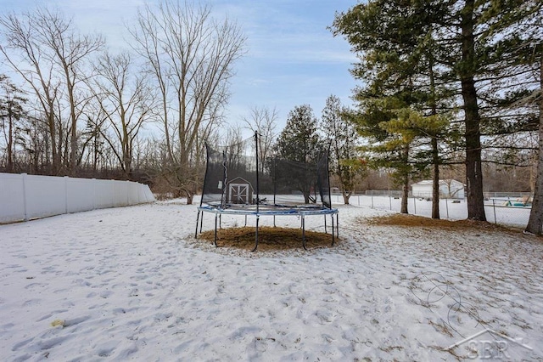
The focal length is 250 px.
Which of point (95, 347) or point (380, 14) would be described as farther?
point (380, 14)

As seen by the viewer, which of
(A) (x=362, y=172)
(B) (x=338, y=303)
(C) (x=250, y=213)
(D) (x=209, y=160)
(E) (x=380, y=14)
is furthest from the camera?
(A) (x=362, y=172)

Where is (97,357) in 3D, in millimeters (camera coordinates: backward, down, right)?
(-1738, 1214, -1202)

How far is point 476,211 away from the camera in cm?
789

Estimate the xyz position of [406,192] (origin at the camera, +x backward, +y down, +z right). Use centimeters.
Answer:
(-1201, 55, 645)

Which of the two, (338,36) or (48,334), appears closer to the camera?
(48,334)

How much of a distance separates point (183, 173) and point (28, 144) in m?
17.5

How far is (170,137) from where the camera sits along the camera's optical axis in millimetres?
17750

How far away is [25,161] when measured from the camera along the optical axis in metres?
23.6

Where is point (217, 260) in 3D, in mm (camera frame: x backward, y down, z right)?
(-4059, 1277, -867)

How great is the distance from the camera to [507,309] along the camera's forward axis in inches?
98.5

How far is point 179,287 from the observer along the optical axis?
116 inches

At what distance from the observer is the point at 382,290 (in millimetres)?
2953

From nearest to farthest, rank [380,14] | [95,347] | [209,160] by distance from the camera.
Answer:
[95,347] < [209,160] < [380,14]

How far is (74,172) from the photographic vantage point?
16656 mm

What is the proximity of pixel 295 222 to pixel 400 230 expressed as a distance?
10.3 feet

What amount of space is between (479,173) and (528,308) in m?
6.74

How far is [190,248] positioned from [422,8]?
29.2 ft

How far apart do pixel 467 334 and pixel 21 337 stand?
354 centimetres

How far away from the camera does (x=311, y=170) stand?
253 inches

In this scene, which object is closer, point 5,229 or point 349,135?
point 5,229

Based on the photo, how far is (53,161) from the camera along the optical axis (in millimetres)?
15633

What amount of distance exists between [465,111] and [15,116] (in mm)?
27892
